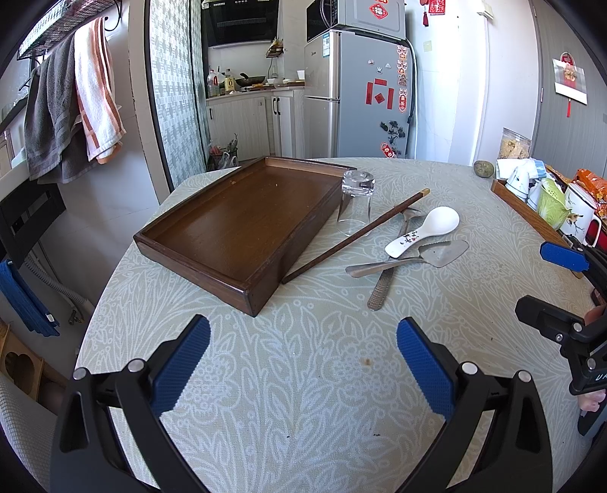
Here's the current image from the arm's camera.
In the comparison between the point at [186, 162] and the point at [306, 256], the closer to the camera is the point at [306, 256].
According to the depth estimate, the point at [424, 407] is 110 millimeters from the camera.
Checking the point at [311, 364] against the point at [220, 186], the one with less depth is the point at [311, 364].
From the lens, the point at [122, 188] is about 539 millimeters away.
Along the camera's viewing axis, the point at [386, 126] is 854 millimeters out.
